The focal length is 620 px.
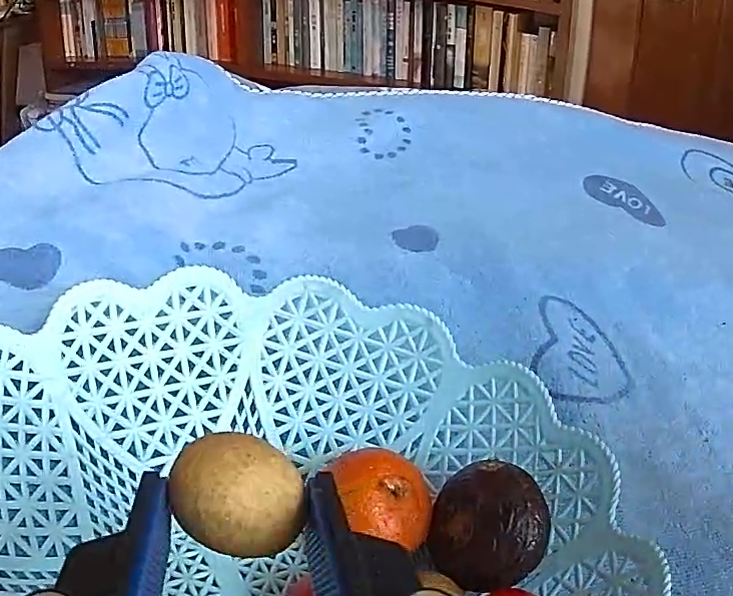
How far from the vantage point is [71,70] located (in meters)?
1.80

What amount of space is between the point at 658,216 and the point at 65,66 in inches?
76.10

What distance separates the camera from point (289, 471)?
115 millimetres

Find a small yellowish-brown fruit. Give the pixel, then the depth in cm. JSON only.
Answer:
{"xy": [234, 495], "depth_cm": 10.6}

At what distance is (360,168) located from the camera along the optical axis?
464 mm

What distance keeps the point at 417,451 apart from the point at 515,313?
0.428ft

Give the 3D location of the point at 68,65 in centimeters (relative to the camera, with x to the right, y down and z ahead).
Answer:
(-94.7, -79.5, 177.1)

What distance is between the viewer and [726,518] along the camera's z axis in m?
0.22

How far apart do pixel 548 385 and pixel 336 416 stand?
0.11 metres

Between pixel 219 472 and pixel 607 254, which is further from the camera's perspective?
pixel 607 254

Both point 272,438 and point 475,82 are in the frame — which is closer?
point 272,438

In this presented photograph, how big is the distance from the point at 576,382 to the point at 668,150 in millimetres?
412

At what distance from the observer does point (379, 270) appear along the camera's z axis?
0.34m

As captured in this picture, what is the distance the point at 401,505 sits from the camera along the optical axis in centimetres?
17.6

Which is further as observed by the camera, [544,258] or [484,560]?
[544,258]

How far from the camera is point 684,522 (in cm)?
21.5

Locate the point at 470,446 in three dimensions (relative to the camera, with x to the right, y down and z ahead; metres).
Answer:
(0.037, 0.051, 0.210)

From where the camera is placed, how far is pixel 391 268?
342 mm
